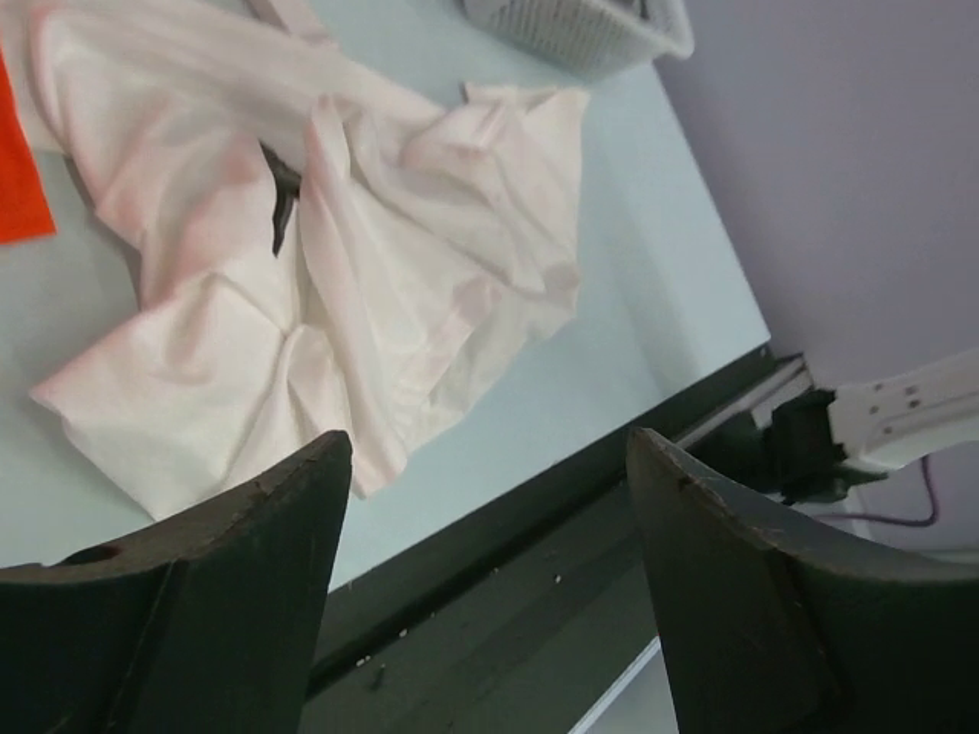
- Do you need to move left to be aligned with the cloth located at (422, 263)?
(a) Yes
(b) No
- a
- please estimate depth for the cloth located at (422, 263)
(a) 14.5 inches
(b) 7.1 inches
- a
